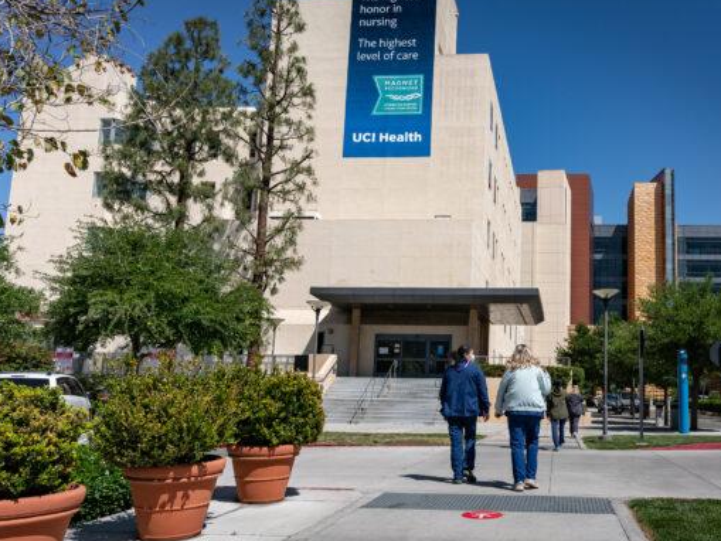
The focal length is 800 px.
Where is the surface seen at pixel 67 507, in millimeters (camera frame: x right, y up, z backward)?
(-2054, -1663, -5649)

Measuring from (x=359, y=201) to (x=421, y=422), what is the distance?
1965cm

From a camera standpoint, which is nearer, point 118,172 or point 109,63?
point 109,63

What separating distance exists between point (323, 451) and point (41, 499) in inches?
524

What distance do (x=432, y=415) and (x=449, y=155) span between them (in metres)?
20.2

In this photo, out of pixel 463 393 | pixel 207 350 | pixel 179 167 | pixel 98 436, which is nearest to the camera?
pixel 98 436

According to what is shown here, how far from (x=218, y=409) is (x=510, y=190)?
66.9 metres

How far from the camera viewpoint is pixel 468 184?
155 ft

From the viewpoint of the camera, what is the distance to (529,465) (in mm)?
10549

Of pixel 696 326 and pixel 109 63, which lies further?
pixel 696 326

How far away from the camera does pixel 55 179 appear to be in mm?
53395

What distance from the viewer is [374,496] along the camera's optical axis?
982 centimetres

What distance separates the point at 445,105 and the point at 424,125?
1919mm

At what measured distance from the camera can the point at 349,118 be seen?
48400 mm

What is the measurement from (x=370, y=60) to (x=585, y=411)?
81.1ft

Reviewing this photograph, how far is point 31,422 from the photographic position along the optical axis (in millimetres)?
5735

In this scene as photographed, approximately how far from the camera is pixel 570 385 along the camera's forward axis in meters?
36.5

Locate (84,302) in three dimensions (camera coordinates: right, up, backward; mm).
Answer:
(-9223, -1064, -26897)

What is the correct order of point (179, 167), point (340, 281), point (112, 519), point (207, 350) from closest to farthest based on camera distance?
point (112, 519) < point (207, 350) < point (179, 167) < point (340, 281)

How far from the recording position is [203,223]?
35.6m

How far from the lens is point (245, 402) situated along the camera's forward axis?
878 cm

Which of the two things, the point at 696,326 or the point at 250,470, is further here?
the point at 696,326

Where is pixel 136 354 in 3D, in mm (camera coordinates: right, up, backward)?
(-7560, -2848, -27186)
